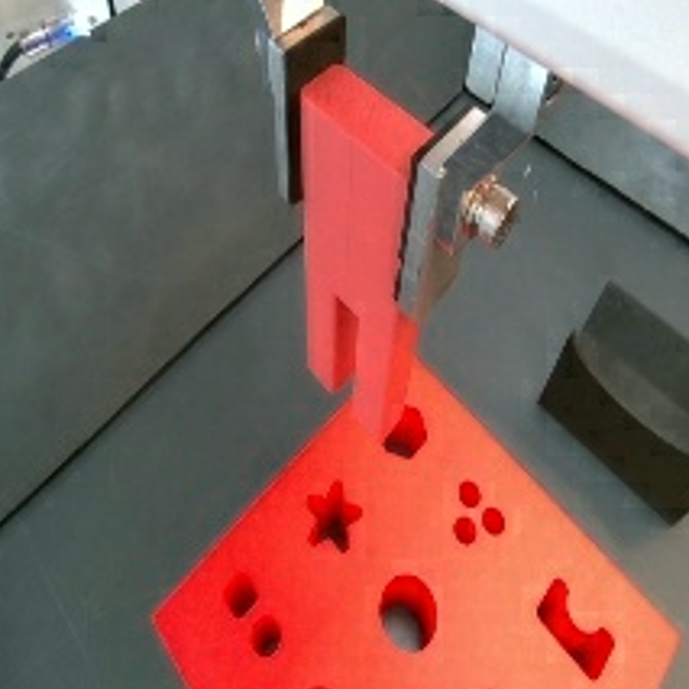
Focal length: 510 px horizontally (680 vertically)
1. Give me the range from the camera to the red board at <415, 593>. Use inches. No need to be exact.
The red board at <415, 593> sits about 13 inches away.
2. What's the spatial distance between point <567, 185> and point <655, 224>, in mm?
approx 92 millimeters
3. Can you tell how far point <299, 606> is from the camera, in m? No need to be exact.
0.31 meters from the camera.
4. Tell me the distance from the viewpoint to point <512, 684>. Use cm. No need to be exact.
I'd estimate 30 centimeters.
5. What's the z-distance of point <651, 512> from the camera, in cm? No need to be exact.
I'd estimate 40 centimeters.
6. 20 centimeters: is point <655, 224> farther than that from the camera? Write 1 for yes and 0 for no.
1
